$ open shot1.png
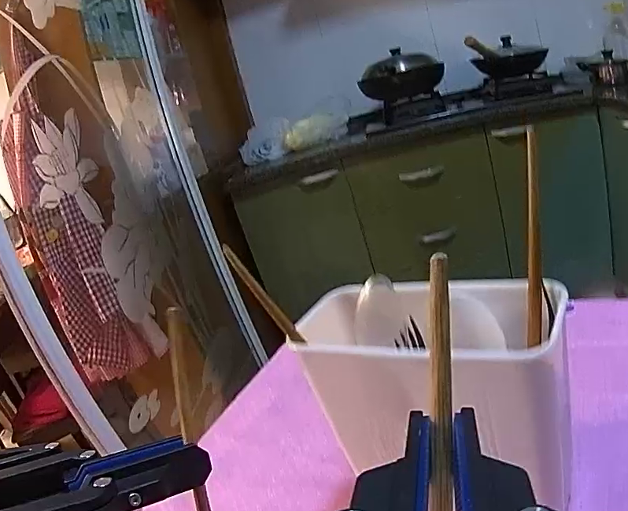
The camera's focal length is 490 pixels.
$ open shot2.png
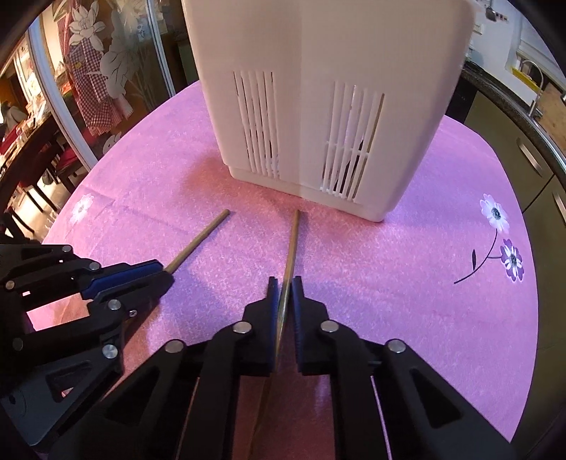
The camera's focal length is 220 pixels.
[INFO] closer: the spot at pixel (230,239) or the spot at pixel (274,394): The spot at pixel (274,394)
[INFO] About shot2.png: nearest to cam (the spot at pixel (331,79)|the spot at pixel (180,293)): The spot at pixel (331,79)
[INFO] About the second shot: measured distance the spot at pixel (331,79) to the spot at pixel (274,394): 161 mm
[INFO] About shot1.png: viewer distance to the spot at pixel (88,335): 951 mm
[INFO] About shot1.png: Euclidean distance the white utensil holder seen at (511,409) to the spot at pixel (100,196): 1010 mm
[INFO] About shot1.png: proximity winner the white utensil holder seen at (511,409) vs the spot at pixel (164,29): The white utensil holder seen at (511,409)
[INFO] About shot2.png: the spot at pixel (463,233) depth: 144 mm
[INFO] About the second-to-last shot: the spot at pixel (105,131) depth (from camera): 1063 mm
